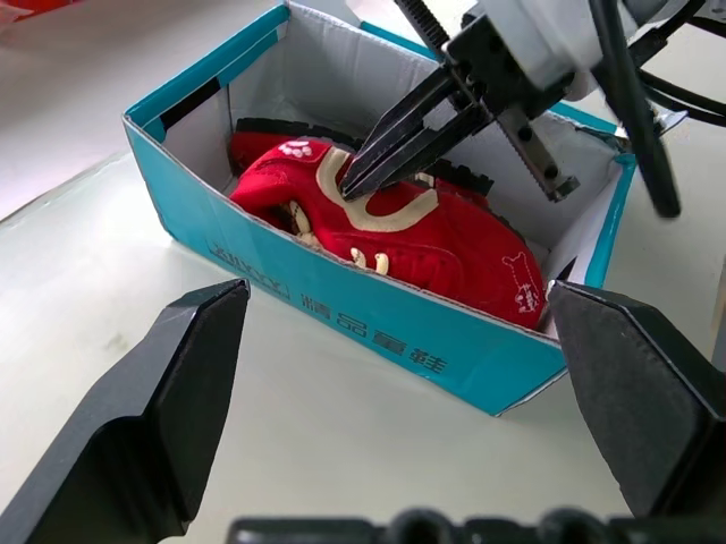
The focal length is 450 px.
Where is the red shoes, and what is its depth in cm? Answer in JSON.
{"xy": [454, 244], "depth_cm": 21.7}
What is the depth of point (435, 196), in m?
0.226
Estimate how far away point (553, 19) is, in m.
0.135
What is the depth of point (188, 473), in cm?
6.8
